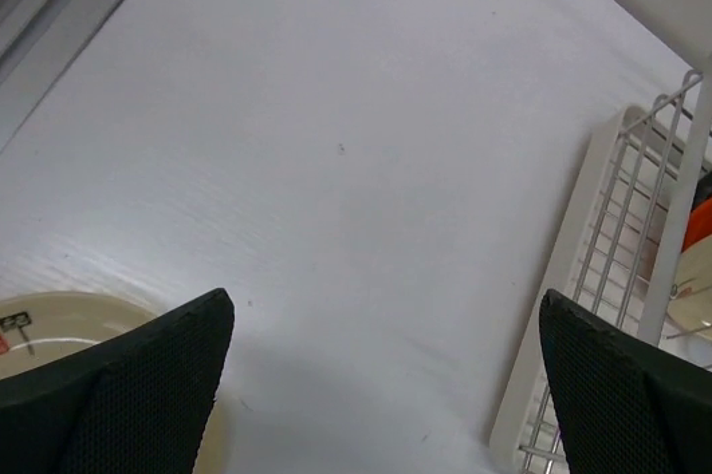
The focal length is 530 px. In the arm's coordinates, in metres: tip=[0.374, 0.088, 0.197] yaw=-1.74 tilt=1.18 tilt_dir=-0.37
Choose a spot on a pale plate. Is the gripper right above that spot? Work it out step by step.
Pale plate: pixel (23, 332)
Where the gripper would land: (263, 332)
Offset right in the picture ≈ -0.116 m
Offset up in the picture ≈ -0.006 m
Picture right, in the arm's axes = (cos(yaw), sin(yaw)) = (cos(-1.74), sin(-1.74)) = (-0.168, -0.986)
Picture up, in the arm's axes = (-sin(yaw), cos(yaw)) = (0.986, -0.168)
Move = offset right · picture right + offset up · picture up = -0.116 · (-0.168, -0.986) + (-0.006) · (0.986, -0.168) = (0.014, 0.115) m
New position = tip + move = (0.374, 0.088) + (0.014, 0.115) = (0.388, 0.203) m
Length of the move = √(0.014² + 0.115²) = 0.116 m
Lined up (within 0.02 m)? 0.116 ≥ 0.02, so no
